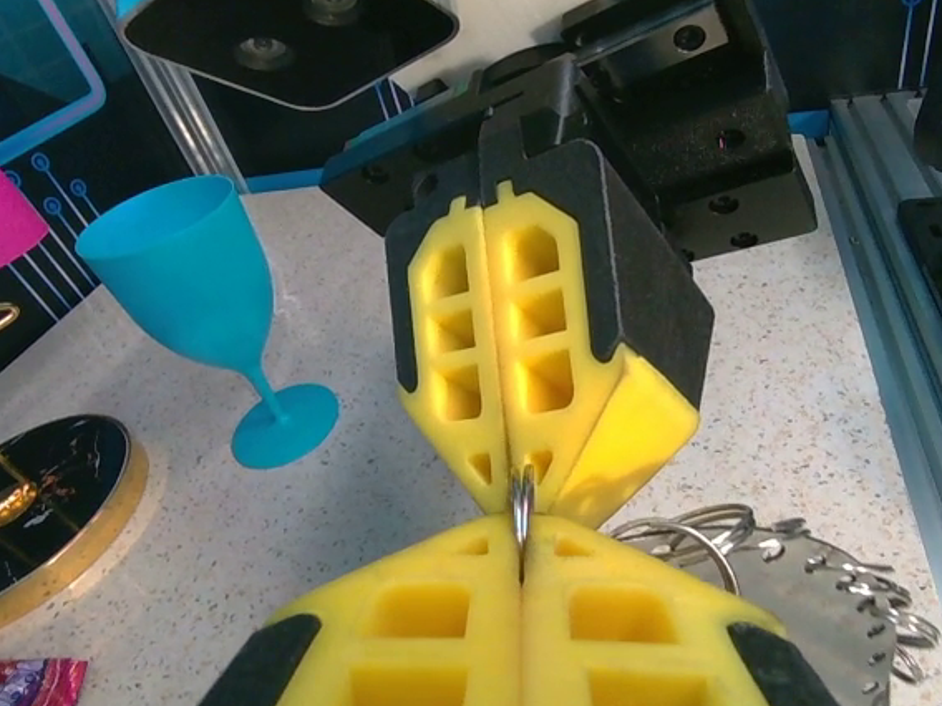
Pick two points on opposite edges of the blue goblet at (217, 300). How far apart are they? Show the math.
Actual size ≈ 18.2 cm
Edge pixels: (138, 196), (323, 438)
Apparent size = √((323 − 138)² + (438 − 196)²) = 305 px
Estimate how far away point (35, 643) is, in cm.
34.1
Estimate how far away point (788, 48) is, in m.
0.612
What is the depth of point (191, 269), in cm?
31.8
